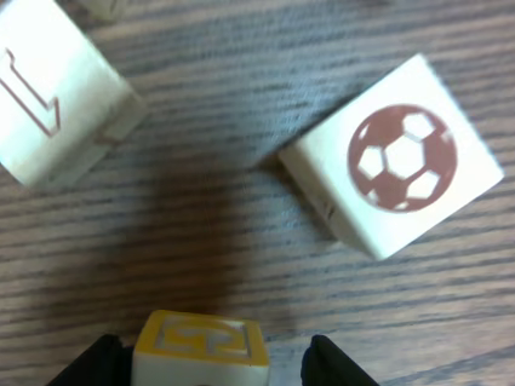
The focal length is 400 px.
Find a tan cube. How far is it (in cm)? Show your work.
Pixel: (393, 163)
Edges: (349, 104), (435, 224)
Apparent size = √((435 − 349)² + (224 − 104)²) = 148 px
Actual size ≈ 3.0 cm
Depth = focal length × actual size / apparent size = 400 × 3.0 / 148 = 8.1 cm
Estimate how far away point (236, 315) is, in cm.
11.2
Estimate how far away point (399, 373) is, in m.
0.112
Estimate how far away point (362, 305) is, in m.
0.111
